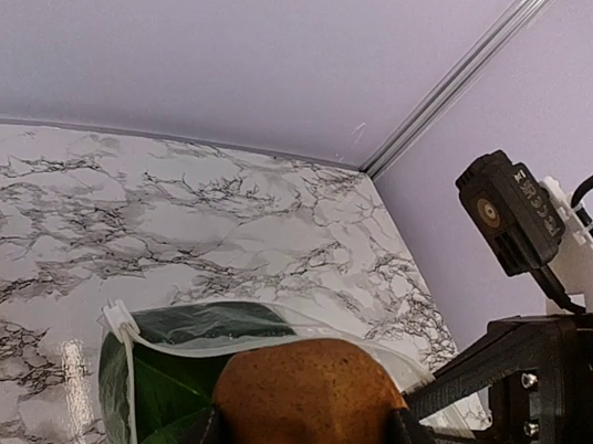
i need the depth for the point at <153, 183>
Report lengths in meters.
Approx. 0.454 m.

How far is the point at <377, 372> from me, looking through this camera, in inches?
Approx. 3.6 in.

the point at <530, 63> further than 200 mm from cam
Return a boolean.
True

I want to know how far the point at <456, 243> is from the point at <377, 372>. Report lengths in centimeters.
Approx. 61.3 cm.

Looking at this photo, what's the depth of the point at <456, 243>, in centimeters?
Approx. 64.2 cm.

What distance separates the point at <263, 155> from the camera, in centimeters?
Approx. 61.8 cm.

